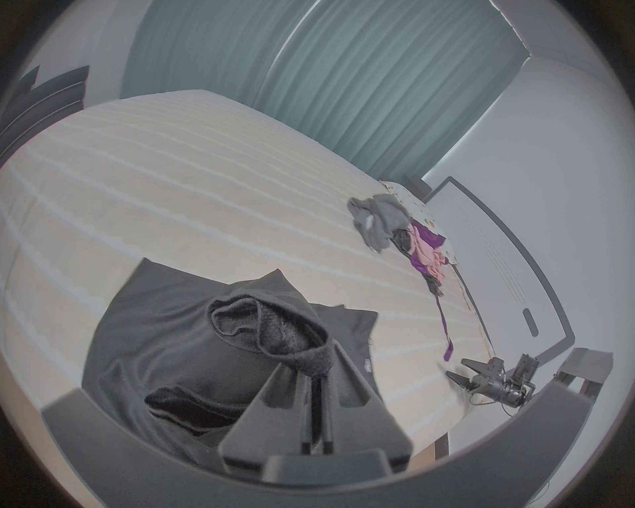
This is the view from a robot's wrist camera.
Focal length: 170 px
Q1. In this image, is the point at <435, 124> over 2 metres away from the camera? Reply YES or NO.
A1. NO

